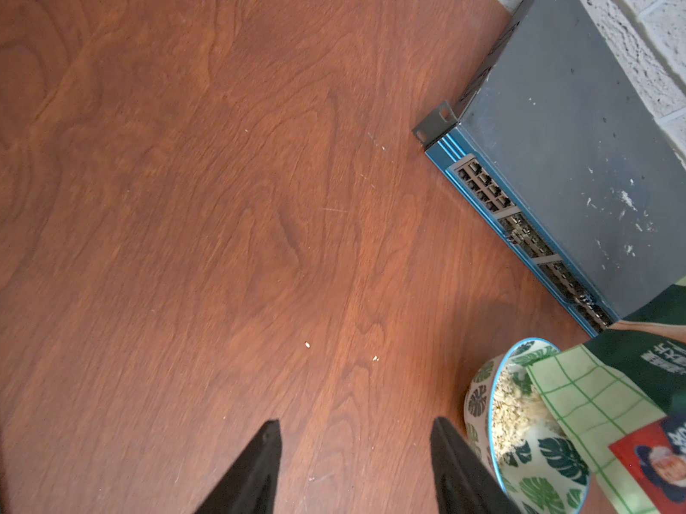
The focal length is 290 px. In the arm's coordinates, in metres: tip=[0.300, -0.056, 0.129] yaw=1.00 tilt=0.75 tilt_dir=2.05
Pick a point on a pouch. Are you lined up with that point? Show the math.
Pouch: at (666, 369)
Going straight down, the gripper lands at: (289, 371)
Gap right in the picture ~ 0.210 m
Gap up in the picture ~ 0.003 m
Picture right, in the arm's axes = (cos(yaw), sin(yaw)) = (cos(1.00), sin(1.00)) = (0.540, 0.841)
Picture up, in the arm's axes = (-sin(yaw), cos(yaw)) = (-0.841, 0.540)
Move = gap right * picture right + gap up * picture up = 0.210 * (0.540, 0.841) + 0.003 * (-0.841, 0.540) = (0.111, 0.178) m
Target = tip + move = (0.300, -0.056) + (0.111, 0.178) = (0.411, 0.122) m
Length of the move = sqrt(0.111**2 + 0.178**2) = 0.210 m
Lined up (within 0.02 m)? 0.210 >= 0.02, so no
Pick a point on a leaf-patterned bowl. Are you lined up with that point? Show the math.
Leaf-patterned bowl: at (479, 390)
Going straight down, the gripper lands at: (289, 371)
Gap right in the picture ~ 0.138 m
Gap up in the picture ~ -0.018 m
Picture right, in the arm's axes = (cos(yaw), sin(yaw)) = (cos(1.00), sin(1.00)) = (0.540, 0.841)
Picture up, in the arm's axes = (-sin(yaw), cos(yaw)) = (-0.841, 0.540)
Move = gap right * picture right + gap up * picture up = 0.138 * (0.540, 0.841) + (-0.018) * (-0.841, 0.540) = (0.090, 0.106) m
Target = tip + move = (0.300, -0.056) + (0.090, 0.106) = (0.390, 0.050) m
Length of the move = sqrt(0.090**2 + 0.106**2) = 0.139 m
Lined up (within 0.02 m)? 0.139 >= 0.02, so no
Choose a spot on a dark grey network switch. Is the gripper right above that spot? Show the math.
Dark grey network switch: at (578, 178)
Going straight down, the gripper lands at: (289, 371)
Gap right in the picture ~ 0.280 m
Gap up in the picture ~ 0.164 m
Picture right, in the arm's axes = (cos(yaw), sin(yaw)) = (cos(1.00), sin(1.00)) = (0.540, 0.841)
Picture up, in the arm's axes = (-sin(yaw), cos(yaw)) = (-0.841, 0.540)
Move = gap right * picture right + gap up * picture up = 0.280 * (0.540, 0.841) + 0.164 * (-0.841, 0.540) = (0.013, 0.324) m
Target = tip + move = (0.300, -0.056) + (0.013, 0.324) = (0.313, 0.268) m
Length of the move = sqrt(0.013**2 + 0.324**2) = 0.324 m
Lined up (within 0.02 m)? 0.324 >= 0.02, so no
